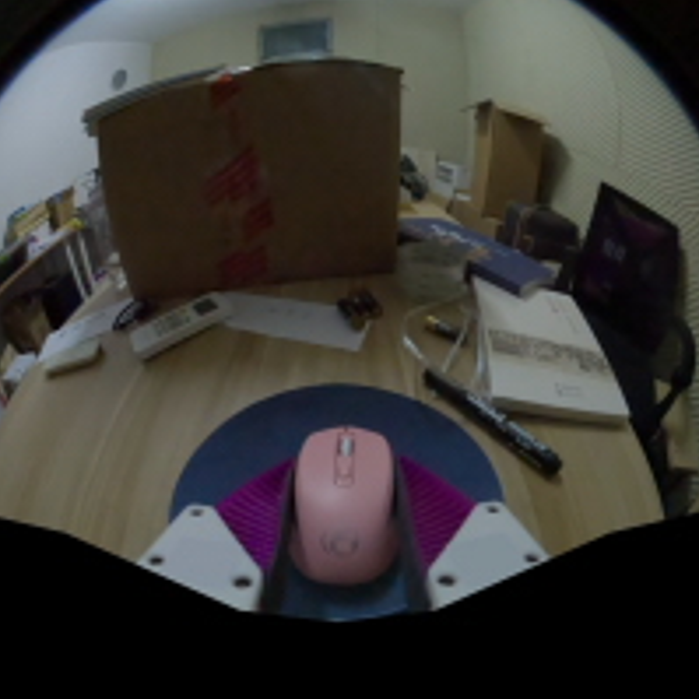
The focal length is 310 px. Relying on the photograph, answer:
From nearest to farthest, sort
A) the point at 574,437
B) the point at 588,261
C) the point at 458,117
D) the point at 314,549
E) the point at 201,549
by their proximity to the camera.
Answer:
the point at 201,549 → the point at 314,549 → the point at 574,437 → the point at 588,261 → the point at 458,117

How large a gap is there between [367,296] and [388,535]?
0.296 metres

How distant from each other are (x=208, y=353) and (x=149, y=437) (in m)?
0.119

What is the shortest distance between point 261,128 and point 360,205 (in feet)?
0.542

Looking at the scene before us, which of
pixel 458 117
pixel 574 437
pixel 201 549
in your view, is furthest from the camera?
pixel 458 117

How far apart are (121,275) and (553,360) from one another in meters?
0.687

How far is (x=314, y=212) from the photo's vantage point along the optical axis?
368 millimetres

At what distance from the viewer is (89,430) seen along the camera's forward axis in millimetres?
213

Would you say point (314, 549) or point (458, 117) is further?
point (458, 117)

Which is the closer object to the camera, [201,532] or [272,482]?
[201,532]

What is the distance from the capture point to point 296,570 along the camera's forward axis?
143mm

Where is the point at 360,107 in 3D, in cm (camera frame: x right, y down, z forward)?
(1.6, -29.5, 28.7)

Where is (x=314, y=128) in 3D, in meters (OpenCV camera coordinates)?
(-0.040, -0.265, 0.297)

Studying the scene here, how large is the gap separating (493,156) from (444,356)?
1.853 m

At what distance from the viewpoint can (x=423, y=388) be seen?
27.0cm

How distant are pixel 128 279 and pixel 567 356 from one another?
59.2 centimetres

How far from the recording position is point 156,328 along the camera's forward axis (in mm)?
316

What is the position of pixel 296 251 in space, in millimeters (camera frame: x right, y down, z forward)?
(-71, -134, 399)

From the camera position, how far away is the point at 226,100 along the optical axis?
0.248 metres

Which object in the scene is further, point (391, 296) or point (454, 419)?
point (391, 296)

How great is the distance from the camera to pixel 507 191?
1595 millimetres

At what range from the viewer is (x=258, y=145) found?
0.976ft

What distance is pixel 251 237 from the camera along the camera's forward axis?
0.373m
